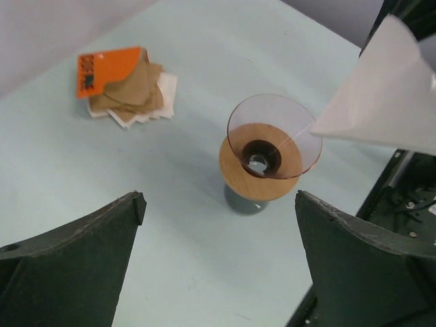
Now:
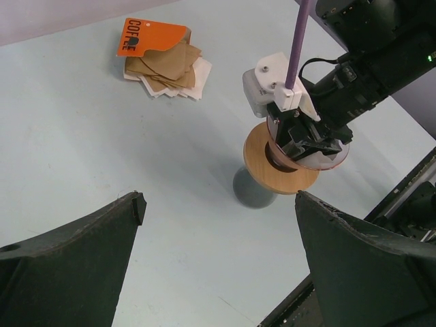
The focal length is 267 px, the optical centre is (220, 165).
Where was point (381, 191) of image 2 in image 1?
[380, 160]
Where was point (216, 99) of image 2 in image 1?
[189, 111]
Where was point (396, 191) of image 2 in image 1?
[397, 155]
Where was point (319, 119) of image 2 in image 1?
moved
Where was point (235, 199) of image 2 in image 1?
[229, 209]
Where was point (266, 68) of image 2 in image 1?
moved
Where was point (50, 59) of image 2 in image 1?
[18, 118]
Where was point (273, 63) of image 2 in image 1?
moved
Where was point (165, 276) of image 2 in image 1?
[176, 305]
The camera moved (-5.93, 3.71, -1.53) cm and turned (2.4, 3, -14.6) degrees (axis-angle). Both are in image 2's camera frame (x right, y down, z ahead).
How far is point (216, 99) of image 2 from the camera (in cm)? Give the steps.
Match in image 1: (189, 111)
Lens distortion: small
Corrected for the turn = (189, 111) rotated by (-2.4, -3, 14.6) degrees = (188, 114)
Shift in x = 188 - 216 = -28 px
Pixels from centre = 188 - 220 = -32 px
Depth = (focal length × move right - pixels from centre × move ahead) / shift = (267 × (-5.93) - (-32) × (-1.53)) / (-28) = (-1583.31 - 48.96) / (-28) = -1632.27 / (-28) = 58.3 cm
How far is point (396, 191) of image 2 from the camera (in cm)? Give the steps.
Match in image 1: (397, 155)
Lens distortion: small
Corrected for the turn = (397, 155) rotated by (-2.4, -3, 14.6) degrees = (374, 208)
Shift in x = 374 - 396 = -22 px
Pixels from centre = 374 - 220 = 154 px
Depth = (focal length × move right - pixels from centre × move ahead) / shift = (267 × (-5.93) - 154 × (-1.53)) / (-22) = (-1583.31 - (-235.62)) / (-22) = -1347.69 / (-22) = 61.3 cm
